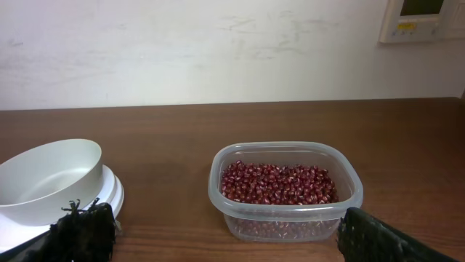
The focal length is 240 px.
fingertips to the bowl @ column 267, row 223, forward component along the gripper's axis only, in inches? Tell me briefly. Looks like 4.1in.
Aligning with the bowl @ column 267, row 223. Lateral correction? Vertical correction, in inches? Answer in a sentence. 1.4in to the right and 4.4in down should do it.
